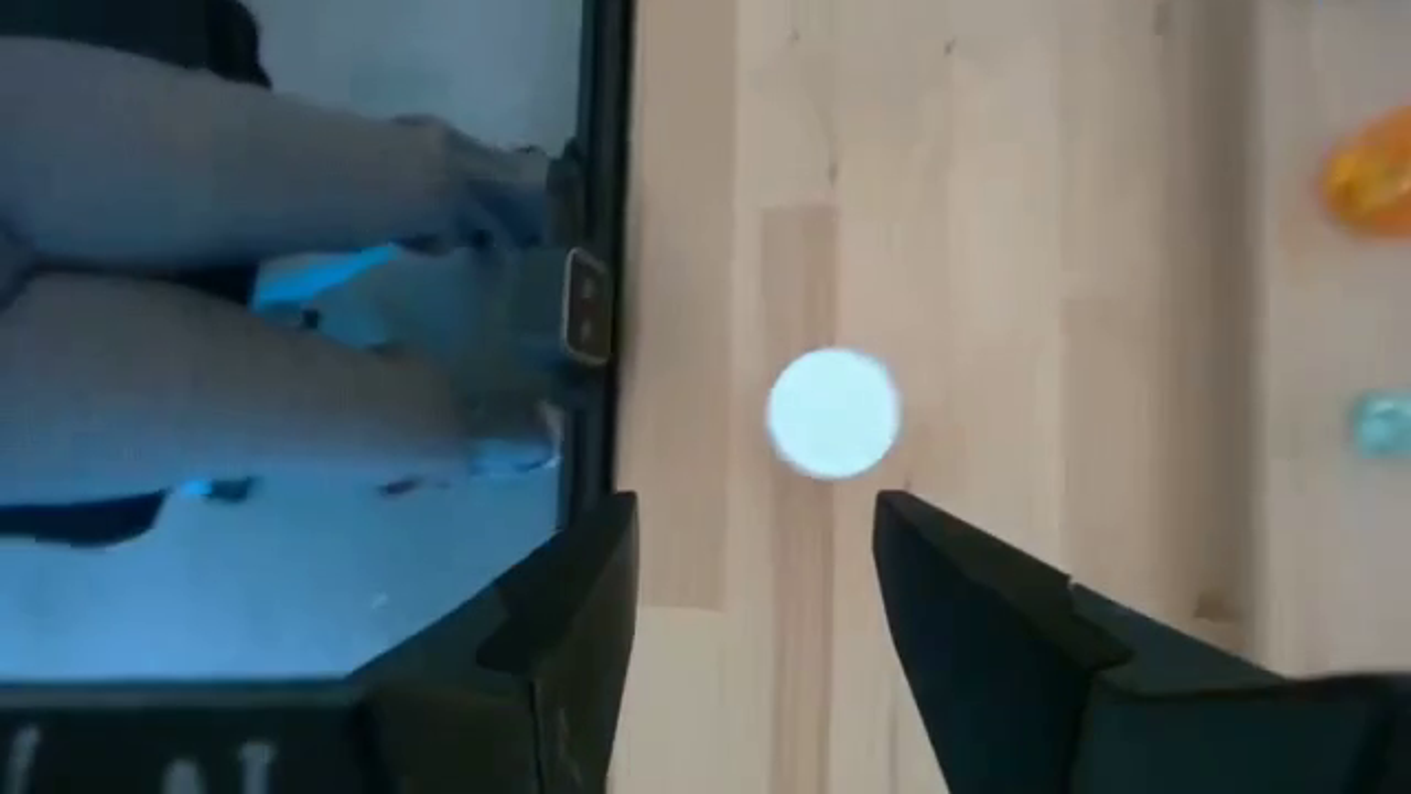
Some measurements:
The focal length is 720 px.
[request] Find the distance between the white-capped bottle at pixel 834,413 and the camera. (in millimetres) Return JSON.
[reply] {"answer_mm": 247}
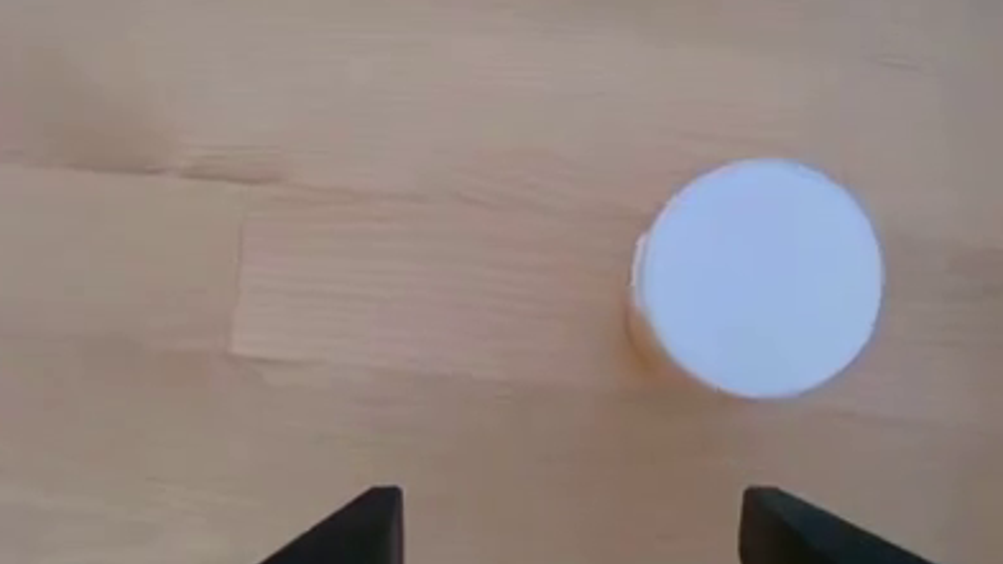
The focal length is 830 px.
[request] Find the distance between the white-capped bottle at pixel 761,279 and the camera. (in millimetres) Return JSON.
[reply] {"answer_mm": 152}
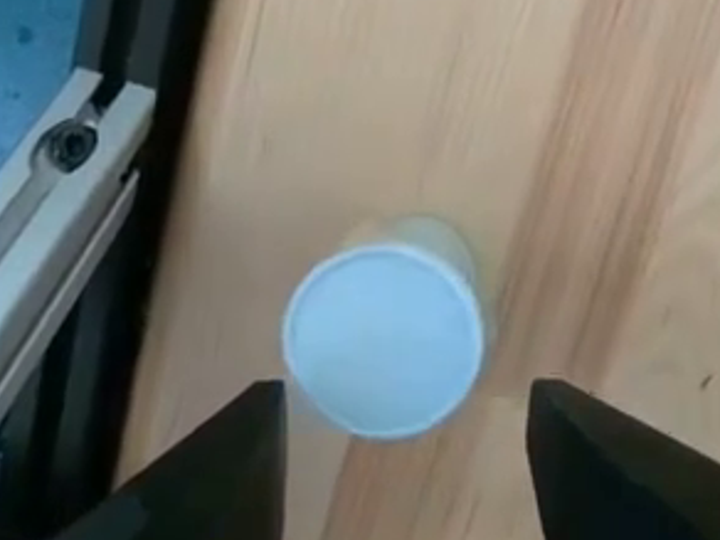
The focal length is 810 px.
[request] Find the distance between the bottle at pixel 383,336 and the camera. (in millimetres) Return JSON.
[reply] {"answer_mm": 104}
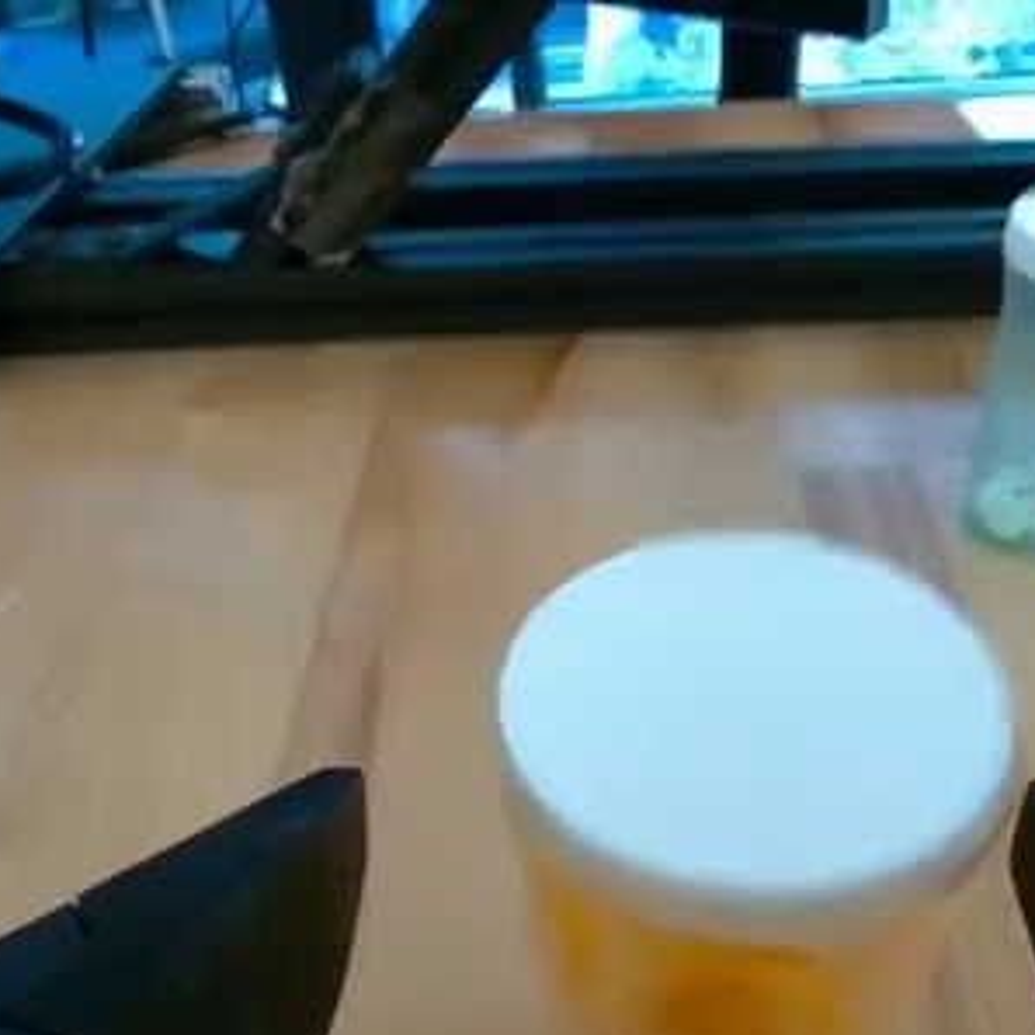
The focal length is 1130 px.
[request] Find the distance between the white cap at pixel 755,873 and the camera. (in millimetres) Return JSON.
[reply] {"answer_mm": 87}
